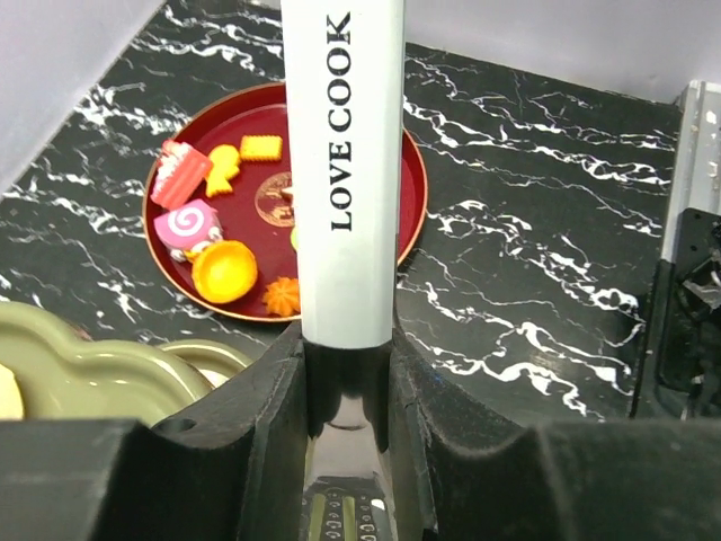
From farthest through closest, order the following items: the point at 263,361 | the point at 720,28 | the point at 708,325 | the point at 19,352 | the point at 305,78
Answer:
the point at 720,28 > the point at 708,325 > the point at 19,352 > the point at 263,361 > the point at 305,78

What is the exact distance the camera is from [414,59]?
24.80 inches

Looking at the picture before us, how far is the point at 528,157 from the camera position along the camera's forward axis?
21.95 inches

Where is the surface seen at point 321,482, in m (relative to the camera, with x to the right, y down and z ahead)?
(-0.010, 0.054, 0.123)

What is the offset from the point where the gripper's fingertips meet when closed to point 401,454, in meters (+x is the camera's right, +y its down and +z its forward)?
(0.012, 0.015, -0.058)

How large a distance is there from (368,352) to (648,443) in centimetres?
8.1

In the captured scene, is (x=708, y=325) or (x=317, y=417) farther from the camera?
(x=708, y=325)

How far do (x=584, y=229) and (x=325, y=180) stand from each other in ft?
1.599

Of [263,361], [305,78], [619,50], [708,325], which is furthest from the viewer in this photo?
[619,50]

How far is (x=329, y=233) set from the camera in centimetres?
9.8

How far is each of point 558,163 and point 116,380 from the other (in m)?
0.505

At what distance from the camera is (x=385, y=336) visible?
11.3 cm

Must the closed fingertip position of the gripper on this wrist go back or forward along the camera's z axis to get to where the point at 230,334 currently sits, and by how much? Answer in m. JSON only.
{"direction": "forward", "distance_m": 0.327}

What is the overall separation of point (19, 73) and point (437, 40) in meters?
0.506

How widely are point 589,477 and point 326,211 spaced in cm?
7.3

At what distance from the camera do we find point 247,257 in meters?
0.475

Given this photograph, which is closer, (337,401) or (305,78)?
(305,78)

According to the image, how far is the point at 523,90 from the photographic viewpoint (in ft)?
1.972

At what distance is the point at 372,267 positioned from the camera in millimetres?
102

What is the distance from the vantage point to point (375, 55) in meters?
0.084

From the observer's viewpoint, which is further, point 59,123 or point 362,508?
point 59,123

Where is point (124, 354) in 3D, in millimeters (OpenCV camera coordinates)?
(-100, 35, 203)

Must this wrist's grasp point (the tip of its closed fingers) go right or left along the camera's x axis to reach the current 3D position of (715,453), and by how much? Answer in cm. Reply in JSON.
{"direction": "right", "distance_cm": 2.8}

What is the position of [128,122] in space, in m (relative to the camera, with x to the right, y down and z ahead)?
(-0.288, -0.184, 0.600)

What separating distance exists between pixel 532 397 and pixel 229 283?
301mm

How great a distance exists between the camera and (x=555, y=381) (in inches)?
17.62

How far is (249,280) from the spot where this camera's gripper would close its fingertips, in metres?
0.335
